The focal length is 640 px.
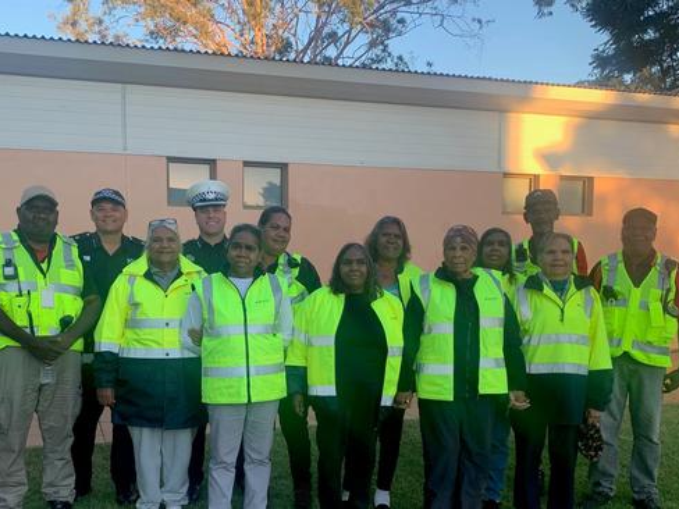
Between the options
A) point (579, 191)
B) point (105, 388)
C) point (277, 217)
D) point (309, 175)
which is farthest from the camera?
point (579, 191)

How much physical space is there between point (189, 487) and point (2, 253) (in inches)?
81.1

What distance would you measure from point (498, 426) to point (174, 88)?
19.4 feet

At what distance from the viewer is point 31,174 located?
747 cm

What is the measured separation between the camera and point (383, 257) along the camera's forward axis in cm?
415

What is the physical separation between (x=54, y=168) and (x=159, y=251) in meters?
4.61

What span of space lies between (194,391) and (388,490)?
5.03 feet

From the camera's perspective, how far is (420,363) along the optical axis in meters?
3.96

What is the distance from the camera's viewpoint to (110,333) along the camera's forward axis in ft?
12.2

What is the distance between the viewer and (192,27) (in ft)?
68.6

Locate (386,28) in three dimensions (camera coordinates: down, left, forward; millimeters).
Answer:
(-7933, -1621, 22637)

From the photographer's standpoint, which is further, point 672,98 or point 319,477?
point 672,98

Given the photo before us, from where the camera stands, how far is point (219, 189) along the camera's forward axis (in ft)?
14.3

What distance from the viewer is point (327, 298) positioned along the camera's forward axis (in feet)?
12.8

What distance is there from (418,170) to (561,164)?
254cm

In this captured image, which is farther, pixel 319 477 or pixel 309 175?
pixel 309 175

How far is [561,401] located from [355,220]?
5374 mm

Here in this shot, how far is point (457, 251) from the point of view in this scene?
12.8 feet

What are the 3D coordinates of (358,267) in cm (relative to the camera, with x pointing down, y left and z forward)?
(8, -11, 383)

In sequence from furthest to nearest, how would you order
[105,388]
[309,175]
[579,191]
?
[579,191] > [309,175] > [105,388]

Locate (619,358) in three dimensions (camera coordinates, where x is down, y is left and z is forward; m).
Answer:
(0.72, -1.95, 4.62)

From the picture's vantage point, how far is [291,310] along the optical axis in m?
3.97
